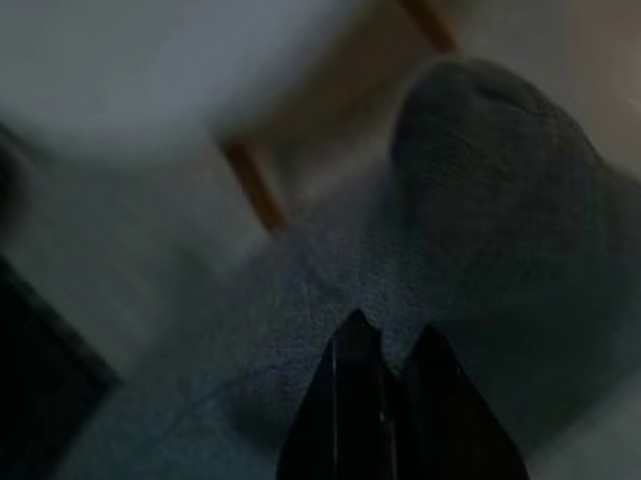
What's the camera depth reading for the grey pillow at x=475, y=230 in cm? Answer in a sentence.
From the look of it, the grey pillow at x=475, y=230 is 9.2 centimeters from the camera.
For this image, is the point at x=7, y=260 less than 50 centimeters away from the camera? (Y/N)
N
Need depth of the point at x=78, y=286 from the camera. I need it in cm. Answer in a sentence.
The point at x=78, y=286 lies at roughly 80.4 centimeters from the camera.
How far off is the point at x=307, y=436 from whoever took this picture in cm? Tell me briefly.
The point at x=307, y=436 sits 7.6 centimeters from the camera.
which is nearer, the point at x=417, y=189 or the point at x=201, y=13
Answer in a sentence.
Comparing the point at x=417, y=189 and the point at x=201, y=13, the smaller distance from the camera belongs to the point at x=417, y=189.
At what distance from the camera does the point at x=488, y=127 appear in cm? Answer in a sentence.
The z-distance from the camera to the point at x=488, y=127 is 9.3 centimeters.
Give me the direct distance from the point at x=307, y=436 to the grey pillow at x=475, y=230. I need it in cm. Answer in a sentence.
A string stretched from the point at x=307, y=436 to the grey pillow at x=475, y=230 would measure 4.1 centimeters.
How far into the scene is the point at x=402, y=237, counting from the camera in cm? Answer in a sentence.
The estimated depth of the point at x=402, y=237 from the camera is 9.2 centimeters.
